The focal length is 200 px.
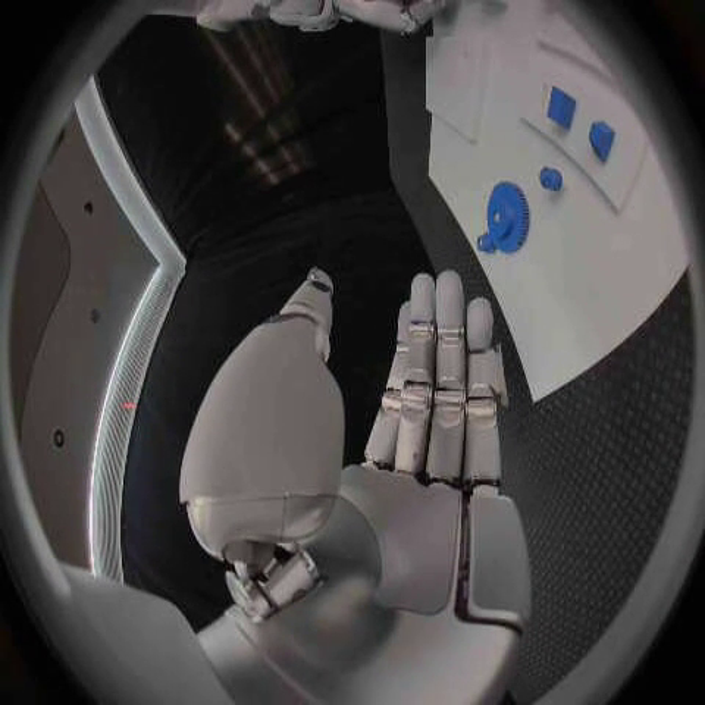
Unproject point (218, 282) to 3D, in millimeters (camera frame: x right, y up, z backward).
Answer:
(-1018, 424, -1242)

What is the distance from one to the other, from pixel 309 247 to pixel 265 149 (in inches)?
26.67

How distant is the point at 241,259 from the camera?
4.222 ft

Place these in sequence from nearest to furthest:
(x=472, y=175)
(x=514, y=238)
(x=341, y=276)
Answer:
1. (x=514, y=238)
2. (x=472, y=175)
3. (x=341, y=276)

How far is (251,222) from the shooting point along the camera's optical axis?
1.415 metres

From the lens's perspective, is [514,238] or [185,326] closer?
[514,238]

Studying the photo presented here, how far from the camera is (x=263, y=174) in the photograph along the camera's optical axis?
3.734 feet

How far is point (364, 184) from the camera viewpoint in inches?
51.08

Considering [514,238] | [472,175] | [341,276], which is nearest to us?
[514,238]

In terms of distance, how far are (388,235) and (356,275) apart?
0.326 m

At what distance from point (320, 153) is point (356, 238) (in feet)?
1.917

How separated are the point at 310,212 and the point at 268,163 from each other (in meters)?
0.441

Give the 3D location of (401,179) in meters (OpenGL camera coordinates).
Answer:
(0.153, 0.457, -0.550)

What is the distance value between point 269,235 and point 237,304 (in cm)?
52.9

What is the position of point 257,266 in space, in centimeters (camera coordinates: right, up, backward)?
(-66.3, 47.6, -121.5)

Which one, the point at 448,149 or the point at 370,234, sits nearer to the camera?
the point at 448,149

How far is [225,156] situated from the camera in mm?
938

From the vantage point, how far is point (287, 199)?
1319mm

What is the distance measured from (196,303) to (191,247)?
0.680 meters

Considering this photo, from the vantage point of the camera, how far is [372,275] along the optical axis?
1012mm

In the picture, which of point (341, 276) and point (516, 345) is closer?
point (516, 345)

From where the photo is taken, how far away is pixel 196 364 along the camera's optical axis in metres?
0.988

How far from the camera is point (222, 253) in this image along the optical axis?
1.385m
